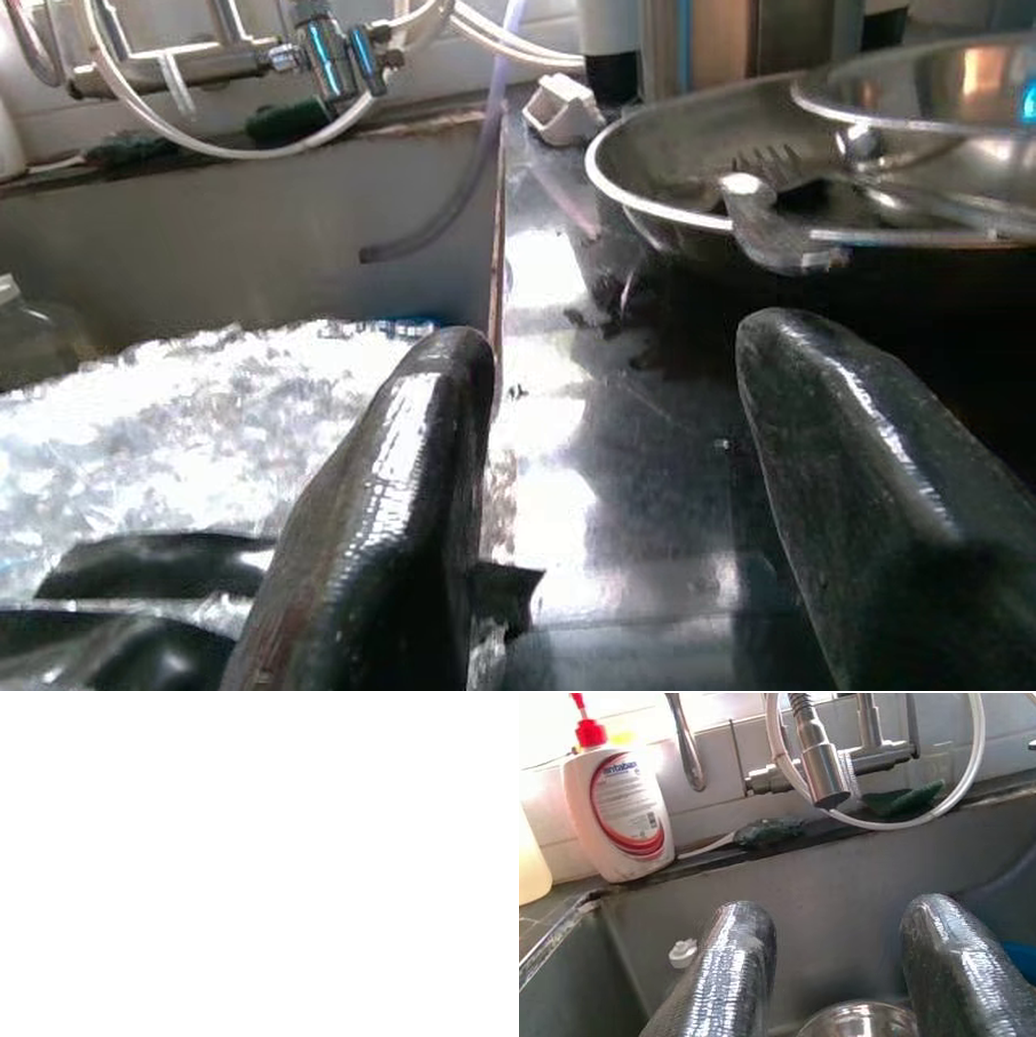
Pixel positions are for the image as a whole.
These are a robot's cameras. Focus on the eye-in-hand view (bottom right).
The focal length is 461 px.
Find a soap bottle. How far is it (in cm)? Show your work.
Pixel: (617, 797)
Endpoints: (565, 794), (653, 768)
Apparent size = sqrt((653 - 565)^2 + (794 - 768)^2) = 92 px
Real size ≈ 8.9 cm
Distance from the camera = focal length * real size / apparent size = 461 * 8.9 / 92 = 44.6 cm
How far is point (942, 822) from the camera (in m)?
0.48
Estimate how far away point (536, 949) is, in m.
0.36
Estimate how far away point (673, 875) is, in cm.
47.6
